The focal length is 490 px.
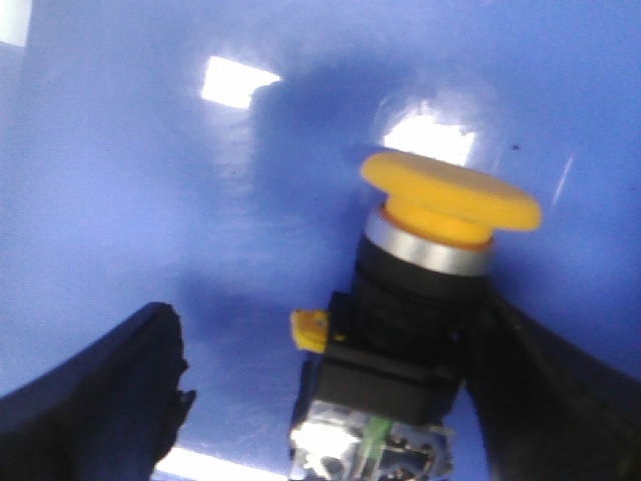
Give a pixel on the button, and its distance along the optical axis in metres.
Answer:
(421,302), 0.102 metres

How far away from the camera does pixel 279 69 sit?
0.401ft

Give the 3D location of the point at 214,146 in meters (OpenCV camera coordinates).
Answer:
(-0.027, -0.018, 0.126)

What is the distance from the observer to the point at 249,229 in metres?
0.130

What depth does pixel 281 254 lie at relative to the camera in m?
0.131

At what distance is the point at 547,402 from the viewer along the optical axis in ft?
0.265

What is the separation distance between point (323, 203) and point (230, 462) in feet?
0.268

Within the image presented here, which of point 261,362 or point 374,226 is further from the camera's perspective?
point 261,362

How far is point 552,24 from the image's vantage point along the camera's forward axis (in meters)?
0.118

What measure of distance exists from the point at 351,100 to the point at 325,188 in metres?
0.023

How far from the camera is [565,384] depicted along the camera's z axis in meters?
0.077

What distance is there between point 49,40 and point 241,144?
0.173 feet

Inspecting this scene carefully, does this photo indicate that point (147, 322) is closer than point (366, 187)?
Yes

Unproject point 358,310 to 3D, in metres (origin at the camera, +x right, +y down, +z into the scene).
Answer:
(0.008, 0.021, 0.110)

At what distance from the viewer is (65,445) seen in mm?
72

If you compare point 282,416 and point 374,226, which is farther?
point 282,416

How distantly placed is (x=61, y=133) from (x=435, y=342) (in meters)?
0.105

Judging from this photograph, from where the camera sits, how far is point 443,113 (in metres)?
0.123
